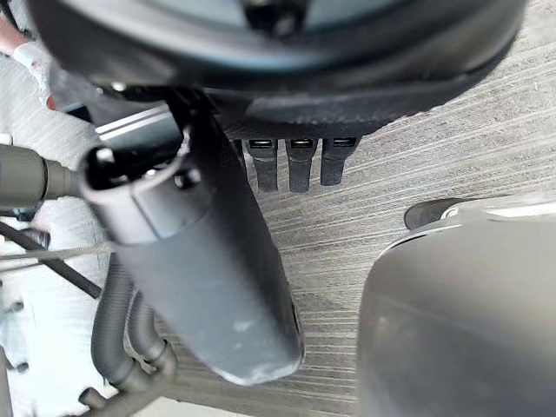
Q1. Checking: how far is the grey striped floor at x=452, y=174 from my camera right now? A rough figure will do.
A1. 52 centimetres.

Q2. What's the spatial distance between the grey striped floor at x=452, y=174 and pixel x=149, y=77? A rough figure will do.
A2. 60 centimetres.

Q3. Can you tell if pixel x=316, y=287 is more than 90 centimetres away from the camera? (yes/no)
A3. No.

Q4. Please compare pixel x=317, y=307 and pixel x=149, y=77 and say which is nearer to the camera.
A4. Pixel x=149, y=77.

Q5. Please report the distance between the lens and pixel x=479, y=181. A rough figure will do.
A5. 50 centimetres.

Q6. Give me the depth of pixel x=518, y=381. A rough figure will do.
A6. 9 centimetres.

